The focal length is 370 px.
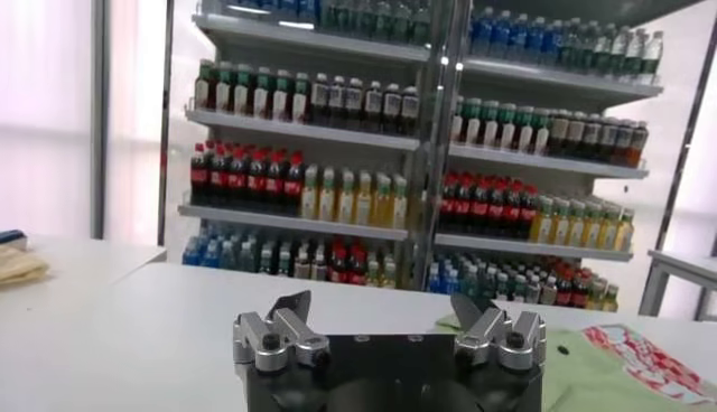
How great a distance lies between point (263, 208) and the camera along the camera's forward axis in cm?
145.3

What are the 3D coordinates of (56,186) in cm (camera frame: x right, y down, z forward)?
(-167.8, -14.2, 203.2)

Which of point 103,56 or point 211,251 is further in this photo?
point 103,56

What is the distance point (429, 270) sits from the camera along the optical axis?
1.493 metres

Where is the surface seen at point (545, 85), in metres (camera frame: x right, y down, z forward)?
(0.791, -0.535, 1.557)

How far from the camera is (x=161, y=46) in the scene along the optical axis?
193.1cm

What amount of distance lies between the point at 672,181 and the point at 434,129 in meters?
0.982

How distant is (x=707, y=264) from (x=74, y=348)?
176.1cm

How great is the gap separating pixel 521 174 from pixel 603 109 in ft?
1.728

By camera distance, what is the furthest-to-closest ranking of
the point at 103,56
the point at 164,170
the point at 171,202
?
the point at 103,56, the point at 171,202, the point at 164,170

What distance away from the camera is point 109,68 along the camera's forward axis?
1.940 meters

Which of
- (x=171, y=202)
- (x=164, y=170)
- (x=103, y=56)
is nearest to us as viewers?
(x=164, y=170)

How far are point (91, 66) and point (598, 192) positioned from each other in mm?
2710

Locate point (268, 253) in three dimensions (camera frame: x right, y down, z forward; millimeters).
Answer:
(-358, 165, 1466)

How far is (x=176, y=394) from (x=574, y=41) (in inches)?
69.67

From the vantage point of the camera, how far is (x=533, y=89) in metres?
1.649

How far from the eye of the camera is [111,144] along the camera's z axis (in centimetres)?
202.0

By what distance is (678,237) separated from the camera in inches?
88.29

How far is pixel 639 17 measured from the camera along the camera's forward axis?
1534 millimetres

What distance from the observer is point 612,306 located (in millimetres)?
1579

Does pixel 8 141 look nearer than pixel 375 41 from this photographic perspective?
No

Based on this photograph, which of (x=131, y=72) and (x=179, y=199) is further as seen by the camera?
(x=131, y=72)

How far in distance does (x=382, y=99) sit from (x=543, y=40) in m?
0.695
